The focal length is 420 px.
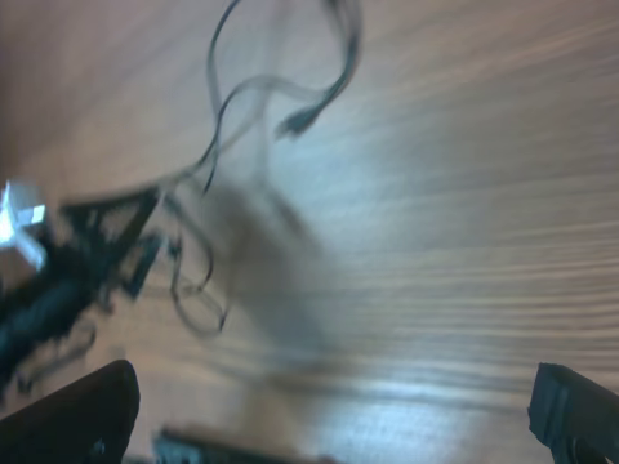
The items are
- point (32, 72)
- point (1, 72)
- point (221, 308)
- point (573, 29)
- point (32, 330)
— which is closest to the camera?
point (573, 29)

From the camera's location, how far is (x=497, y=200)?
0.308 metres

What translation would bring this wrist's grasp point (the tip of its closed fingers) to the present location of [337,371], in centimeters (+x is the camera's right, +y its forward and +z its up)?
(2.1, 32.5, -10.6)

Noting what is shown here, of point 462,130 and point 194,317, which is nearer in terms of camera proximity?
point 462,130

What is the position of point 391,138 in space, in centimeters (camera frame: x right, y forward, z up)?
(7.1, 35.3, 8.0)

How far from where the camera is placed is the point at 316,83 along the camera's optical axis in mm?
391

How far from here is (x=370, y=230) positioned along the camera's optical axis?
37.6 cm

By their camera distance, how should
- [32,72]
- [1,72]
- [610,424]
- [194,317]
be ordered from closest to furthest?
[610,424] < [194,317] < [32,72] < [1,72]

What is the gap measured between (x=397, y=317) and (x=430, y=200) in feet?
0.361

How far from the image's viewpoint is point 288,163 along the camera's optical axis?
1.386 ft

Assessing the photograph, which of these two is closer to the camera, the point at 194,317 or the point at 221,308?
the point at 221,308

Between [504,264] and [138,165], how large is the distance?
47.3 cm

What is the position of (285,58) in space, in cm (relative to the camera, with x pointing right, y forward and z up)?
(-2.2, 40.9, 16.9)

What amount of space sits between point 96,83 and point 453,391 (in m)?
0.605

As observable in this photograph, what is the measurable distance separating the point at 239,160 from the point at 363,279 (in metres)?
0.190

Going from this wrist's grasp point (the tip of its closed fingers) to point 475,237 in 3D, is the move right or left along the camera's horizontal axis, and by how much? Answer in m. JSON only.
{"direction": "right", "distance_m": 0.124}

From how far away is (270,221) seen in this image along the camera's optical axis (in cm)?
44.7

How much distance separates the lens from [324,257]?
0.411 m

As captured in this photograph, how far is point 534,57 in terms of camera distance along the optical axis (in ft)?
0.923

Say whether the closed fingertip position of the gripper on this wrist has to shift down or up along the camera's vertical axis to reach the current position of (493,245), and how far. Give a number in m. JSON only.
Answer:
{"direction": "up", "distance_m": 0.024}

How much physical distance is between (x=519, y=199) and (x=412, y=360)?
0.168 meters

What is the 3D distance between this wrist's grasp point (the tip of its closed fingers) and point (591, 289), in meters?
0.265

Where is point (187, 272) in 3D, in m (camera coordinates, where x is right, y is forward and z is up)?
(-0.152, 0.541, -0.051)

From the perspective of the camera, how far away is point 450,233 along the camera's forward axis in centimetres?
33.3

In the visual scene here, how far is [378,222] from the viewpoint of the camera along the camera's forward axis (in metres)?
0.371

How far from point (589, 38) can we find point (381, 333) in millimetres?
281
